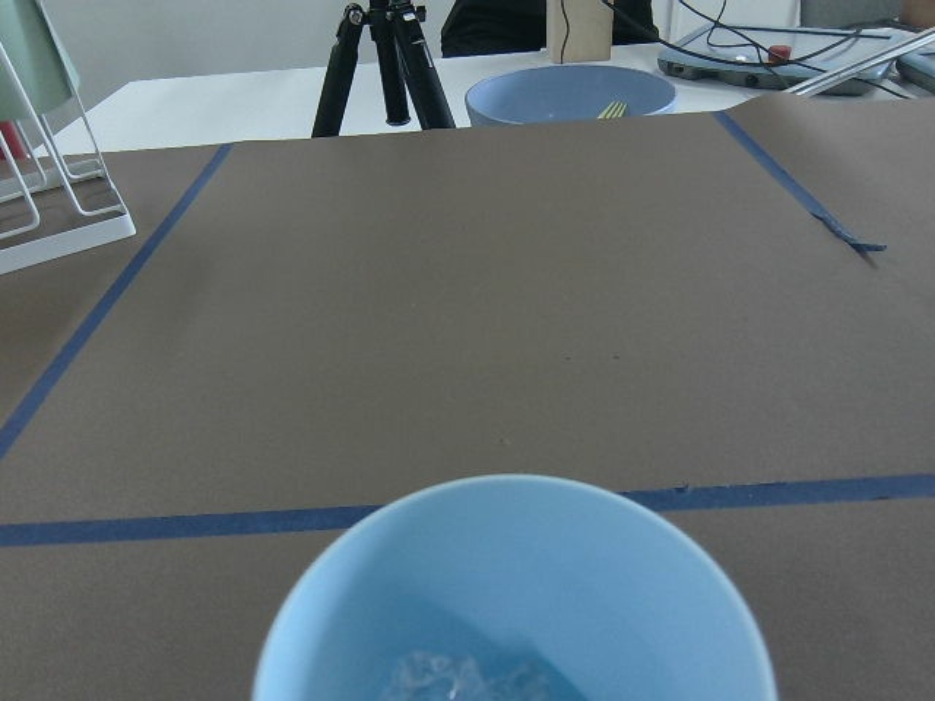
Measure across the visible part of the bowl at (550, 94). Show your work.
Physical span ≈ 19.2 cm
Edges: (466, 99), (670, 85)
Apparent span = √((670 − 466)² + (99 − 85)²) = 204 px
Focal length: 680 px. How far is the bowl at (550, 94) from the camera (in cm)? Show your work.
Depth = focal length × physical span ÷ apparent span = 680 × 19.2 ÷ 204 = 64.0 cm
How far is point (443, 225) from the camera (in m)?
0.412
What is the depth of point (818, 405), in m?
0.266
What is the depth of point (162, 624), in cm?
20.6
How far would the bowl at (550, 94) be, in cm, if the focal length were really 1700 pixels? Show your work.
Depth = focal length × physical span ÷ apparent span = 1700 × 19.2 ÷ 204 = 160.0 cm
